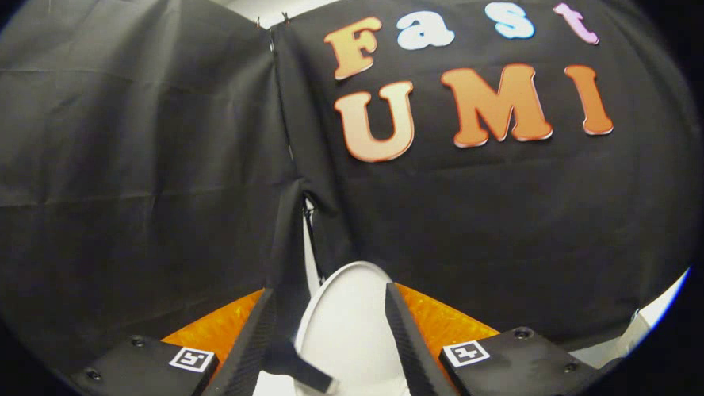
Q1. camera to point (340, 80) distance pls
1: 55.9 centimeters
2: 83.2 centimeters
3: 123.7 centimeters
4: 184.1 centimeters
A1. 2: 83.2 centimeters

Q2. distance camera point (522, 297)
1: 67.8 centimeters
2: 143.8 centimeters
A2. 1: 67.8 centimeters

Q3. How far does point (460, 123) lie from the point of view of this shot?
1: 35.1 centimeters
2: 70.1 centimeters
A3. 2: 70.1 centimeters

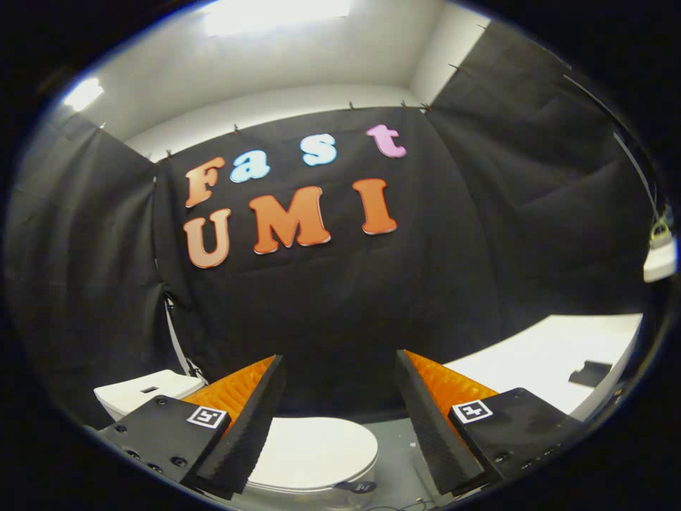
Q4. camera to point (279, 353) distance pls
1: 102.2 centimeters
2: 53.0 centimeters
A4. 1: 102.2 centimeters

Q5. distance camera point (395, 189)
1: 409.1 centimeters
2: 173.3 centimeters
3: 112.8 centimeters
4: 266.2 centimeters
A5. 3: 112.8 centimeters

Q6. How far does point (152, 209) lie from the point of view of this shot?
1: 193.4 centimeters
2: 107.1 centimeters
3: 349.2 centimeters
4: 630.8 centimeters
A6. 2: 107.1 centimeters

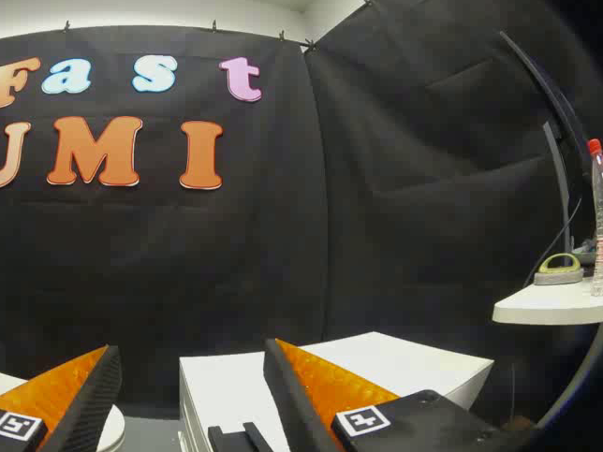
Q7. camera to the white cabinet at (410, 368) distance pls
1: 161.6 centimeters
2: 269.2 centimeters
3: 97.0 centimeters
4: 58.2 centimeters
A7. 4: 58.2 centimeters

Q8. distance camera point (374, 303)
1: 123.5 centimeters
2: 64.5 centimeters
A8. 1: 123.5 centimeters

Q9. How far does point (316, 225) lie from the point of view of this shot?
1: 136.3 centimeters
2: 80.2 centimeters
A9. 1: 136.3 centimeters

